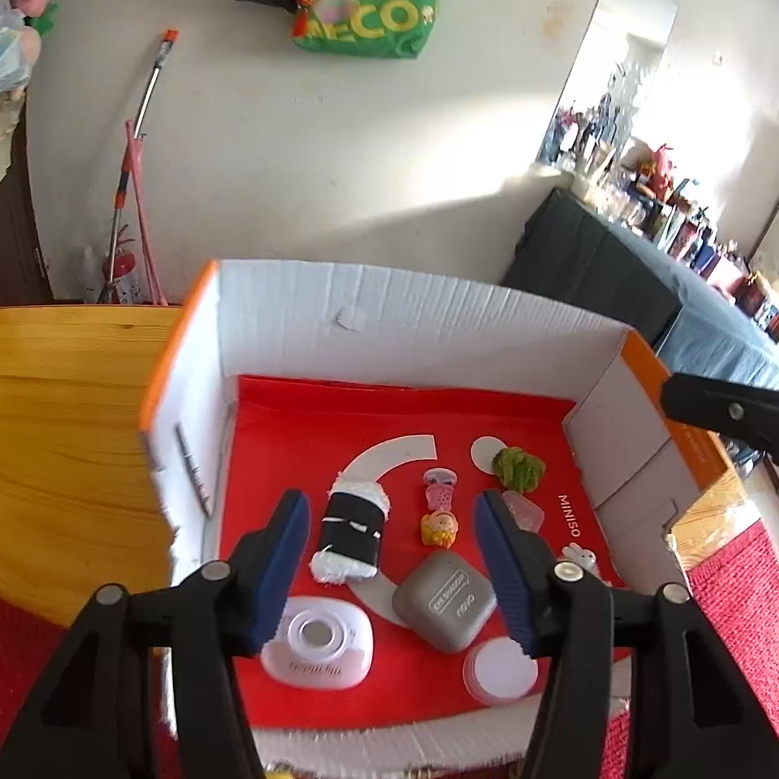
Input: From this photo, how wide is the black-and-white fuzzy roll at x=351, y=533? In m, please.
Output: My estimate is 0.03m.
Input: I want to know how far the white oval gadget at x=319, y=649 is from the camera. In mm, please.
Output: Roughly 139mm from the viewpoint.
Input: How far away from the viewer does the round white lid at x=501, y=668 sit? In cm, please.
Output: Estimated at 16cm.
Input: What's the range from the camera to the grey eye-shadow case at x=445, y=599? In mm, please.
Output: Around 176mm.
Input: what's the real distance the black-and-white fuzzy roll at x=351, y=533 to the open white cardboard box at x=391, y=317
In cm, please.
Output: Straight line: 12cm.
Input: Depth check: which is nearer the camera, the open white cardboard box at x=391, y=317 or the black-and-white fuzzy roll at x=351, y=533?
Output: Closer: the black-and-white fuzzy roll
